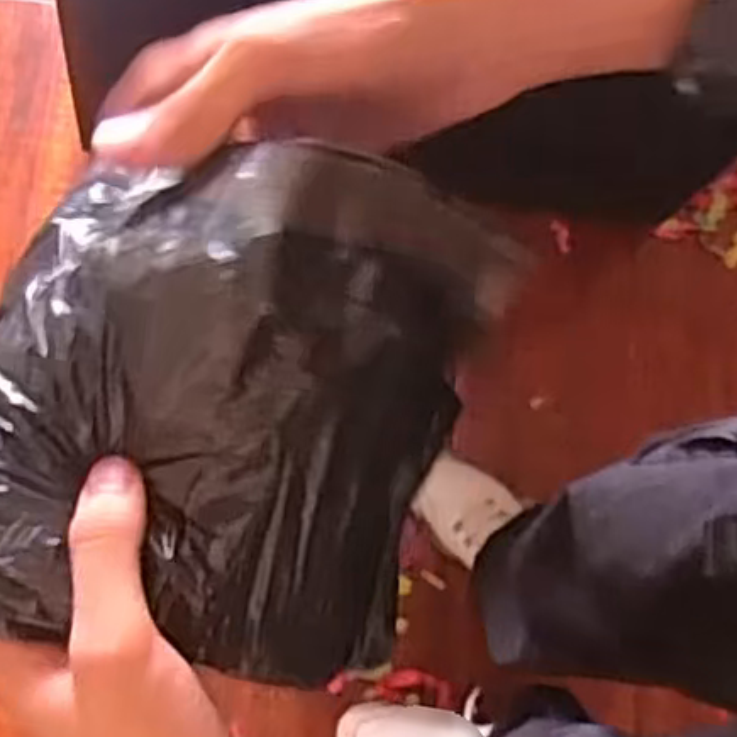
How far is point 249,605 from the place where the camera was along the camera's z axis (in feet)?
1.041

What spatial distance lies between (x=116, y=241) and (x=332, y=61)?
0.084 m

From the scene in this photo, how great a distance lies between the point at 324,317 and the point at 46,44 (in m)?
1.357

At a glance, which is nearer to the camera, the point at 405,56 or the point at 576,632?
the point at 405,56

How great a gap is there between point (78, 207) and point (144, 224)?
0.153ft

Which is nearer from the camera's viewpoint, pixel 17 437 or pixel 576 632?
pixel 17 437

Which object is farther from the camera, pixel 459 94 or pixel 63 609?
pixel 459 94

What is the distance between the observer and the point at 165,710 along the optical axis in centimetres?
28.7

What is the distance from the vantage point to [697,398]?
5.116ft

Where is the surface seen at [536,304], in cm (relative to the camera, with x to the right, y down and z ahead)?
(22.1, -9.2, 153.2)

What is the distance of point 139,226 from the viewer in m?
0.314

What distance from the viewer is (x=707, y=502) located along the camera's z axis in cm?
69.8

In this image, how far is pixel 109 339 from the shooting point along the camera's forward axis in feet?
1.011

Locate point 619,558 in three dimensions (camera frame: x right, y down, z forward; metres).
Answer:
(0.165, 0.126, 0.794)

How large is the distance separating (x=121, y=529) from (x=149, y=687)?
0.042 meters

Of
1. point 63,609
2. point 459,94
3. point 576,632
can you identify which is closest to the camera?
point 63,609

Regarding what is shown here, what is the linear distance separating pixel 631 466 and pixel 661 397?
747 mm

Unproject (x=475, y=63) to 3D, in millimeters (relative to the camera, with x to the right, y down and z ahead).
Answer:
(32, -95, 336)

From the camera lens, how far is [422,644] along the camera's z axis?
1.350m

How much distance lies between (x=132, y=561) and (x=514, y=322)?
125.9 cm

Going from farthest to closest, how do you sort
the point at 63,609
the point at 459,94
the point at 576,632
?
the point at 576,632 > the point at 459,94 > the point at 63,609

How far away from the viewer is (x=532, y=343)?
1537 millimetres

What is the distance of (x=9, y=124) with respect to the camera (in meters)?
1.455
